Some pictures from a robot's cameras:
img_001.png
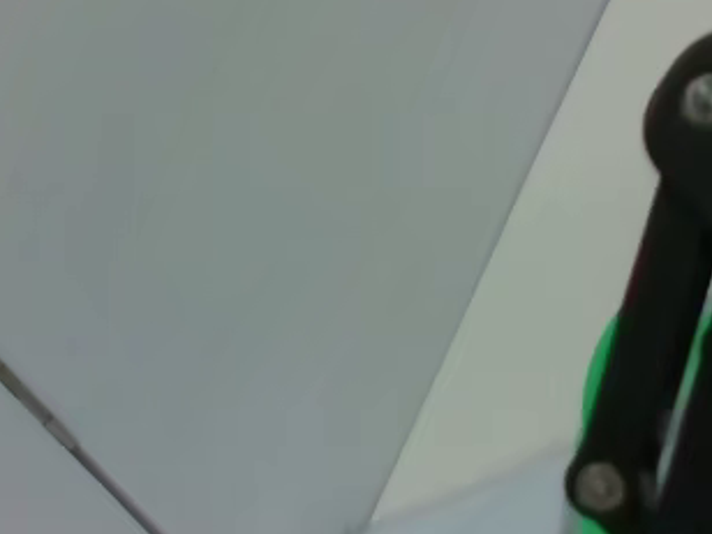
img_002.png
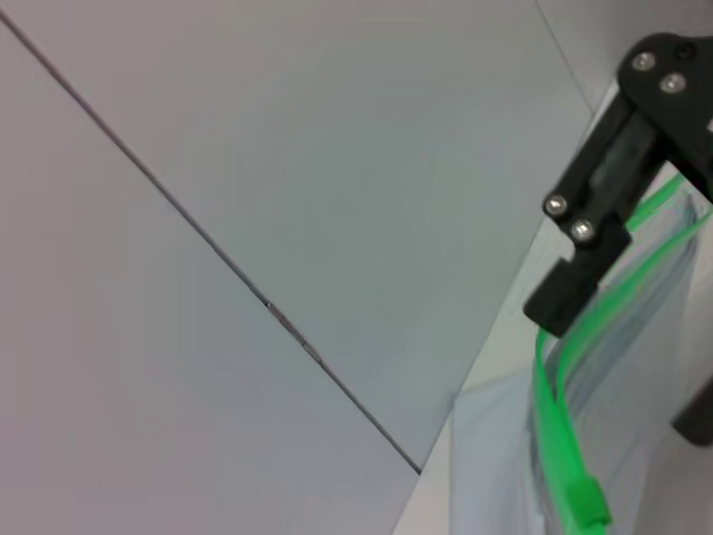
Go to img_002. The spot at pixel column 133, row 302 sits 32.0 cm from the camera.
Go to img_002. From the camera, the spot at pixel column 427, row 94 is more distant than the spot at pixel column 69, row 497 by 16.0 cm.
